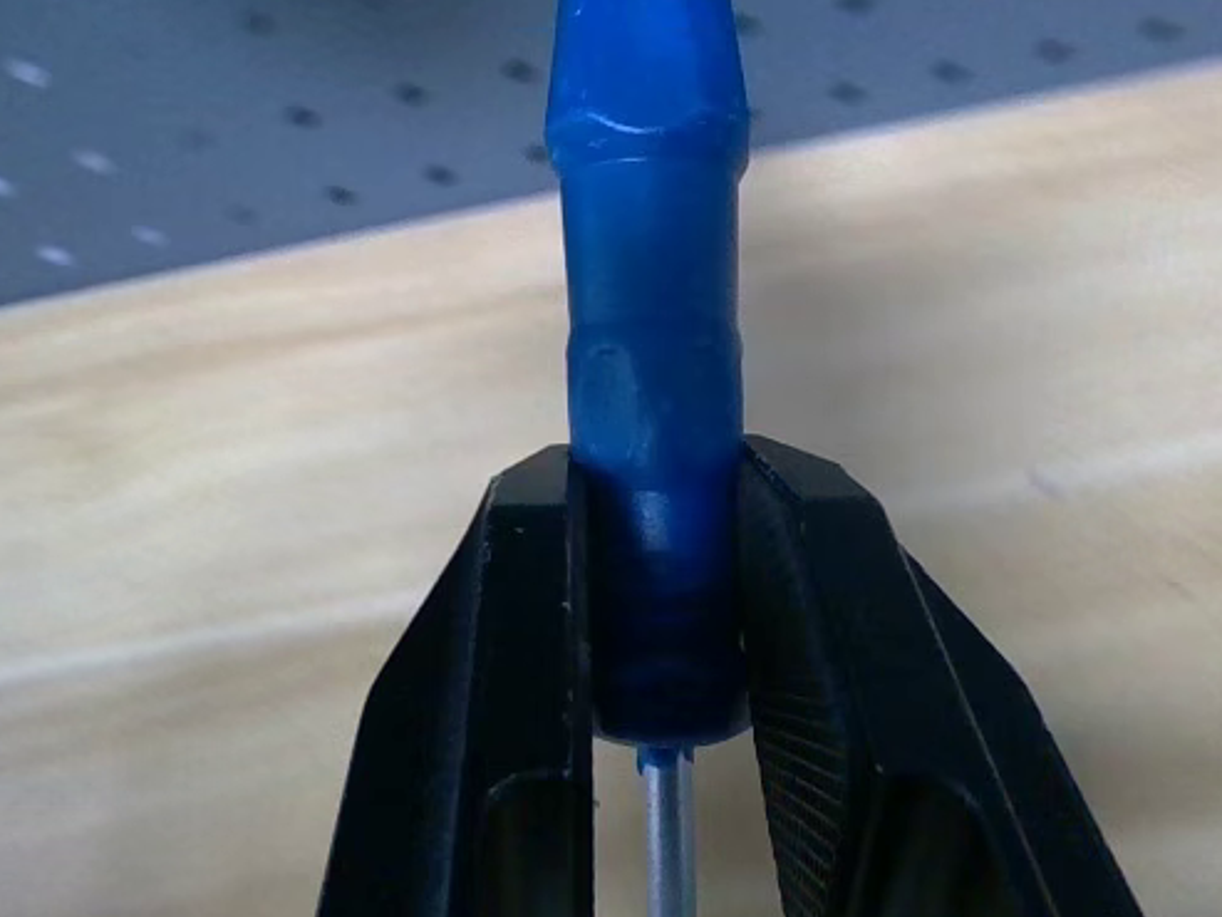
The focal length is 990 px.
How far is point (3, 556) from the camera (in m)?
0.21
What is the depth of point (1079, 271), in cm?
20.6
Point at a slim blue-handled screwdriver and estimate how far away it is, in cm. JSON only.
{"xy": [648, 112], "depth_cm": 9.0}
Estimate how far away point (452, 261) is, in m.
0.24
